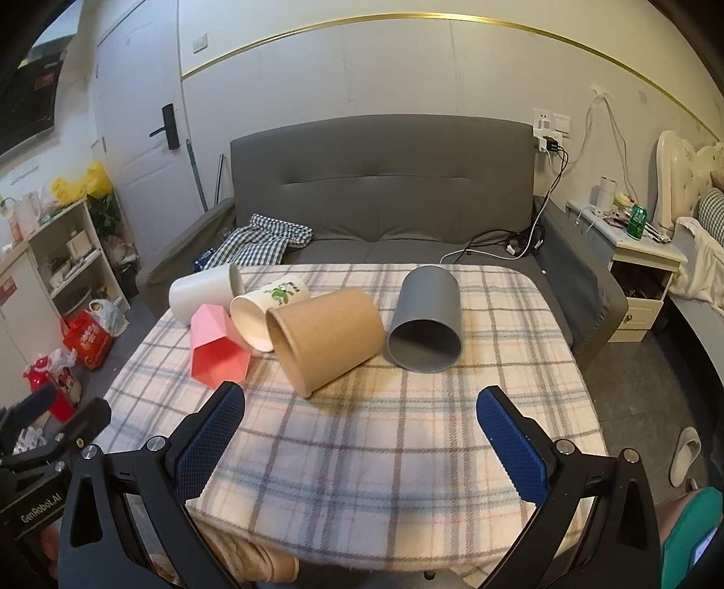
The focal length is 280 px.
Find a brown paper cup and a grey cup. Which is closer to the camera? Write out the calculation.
Brown paper cup: at (322, 336), depth: about 22.3 cm
Grey cup: at (426, 330), depth: about 30.9 cm
Compare the depths: 22.3 < 30.9
Answer: brown paper cup
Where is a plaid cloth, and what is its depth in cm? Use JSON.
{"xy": [250, 240], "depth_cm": 91.6}
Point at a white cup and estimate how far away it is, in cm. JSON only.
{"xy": [250, 307], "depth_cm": 29.2}
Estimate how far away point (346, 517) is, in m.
0.162
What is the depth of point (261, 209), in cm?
101.9
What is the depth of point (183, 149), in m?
1.030
